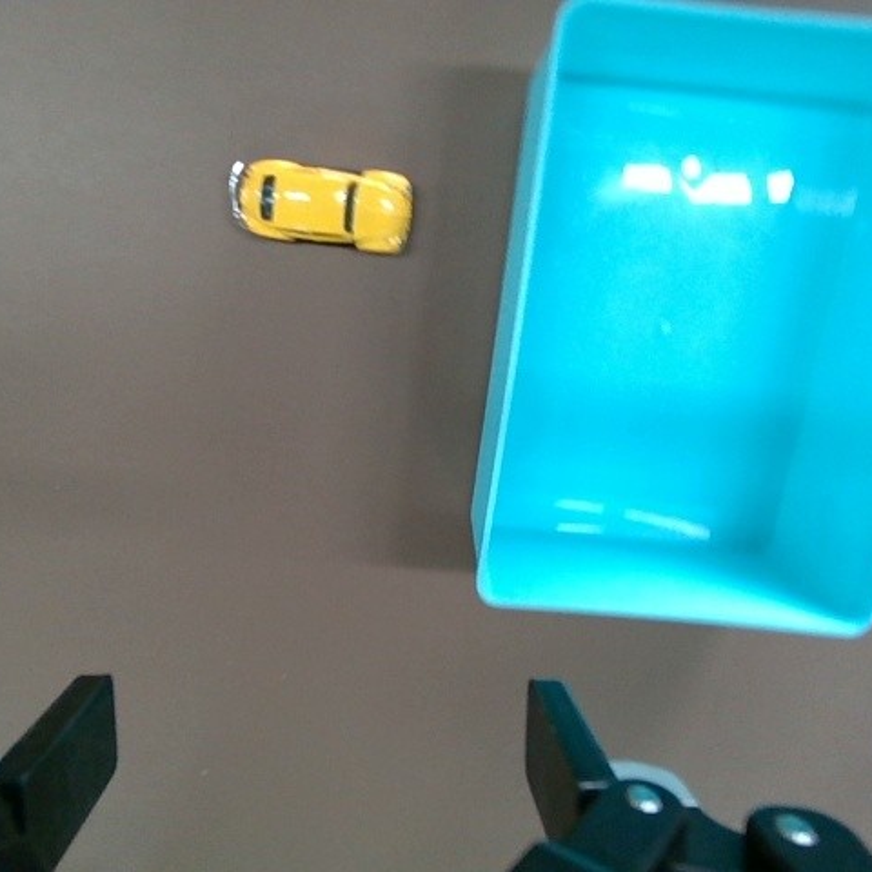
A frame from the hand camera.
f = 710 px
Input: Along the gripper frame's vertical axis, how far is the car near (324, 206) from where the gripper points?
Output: Shift 0.169 meters up.
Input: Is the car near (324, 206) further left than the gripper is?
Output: Yes
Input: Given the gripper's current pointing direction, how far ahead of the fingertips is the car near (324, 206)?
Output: It's 0.281 meters.
